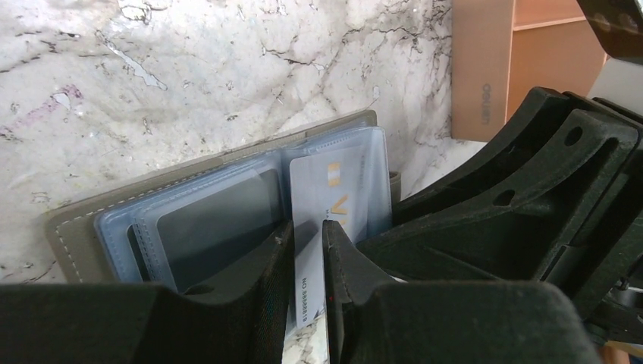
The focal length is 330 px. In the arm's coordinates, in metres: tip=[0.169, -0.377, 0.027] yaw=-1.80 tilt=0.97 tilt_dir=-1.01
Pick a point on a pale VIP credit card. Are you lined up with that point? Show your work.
Pale VIP credit card: at (327, 174)
Spot straight below the gripper: (306, 226)
Offset right in the image: about 0.013 m
Offset up in the image: about 0.023 m
Image right, in the arm's axes = (cos(yaw), sin(yaw)) = (cos(-1.80), sin(-1.80)) = (-0.227, -0.974)
Image up, in the arm's axes = (-sin(yaw), cos(yaw)) = (0.974, -0.227)
Move = offset right * image right + offset up * image up = 0.013 * (-0.227, -0.974) + 0.023 * (0.974, -0.227) = (0.019, -0.018) m
Goal = tip + move = (0.169, -0.377) + (0.019, -0.018) = (0.188, -0.395) m
Distance to move = sqrt(0.019^2 + (-0.018)^2) = 0.026 m
Lined up (within 0.02 m)? 0.026 >= 0.02, so no
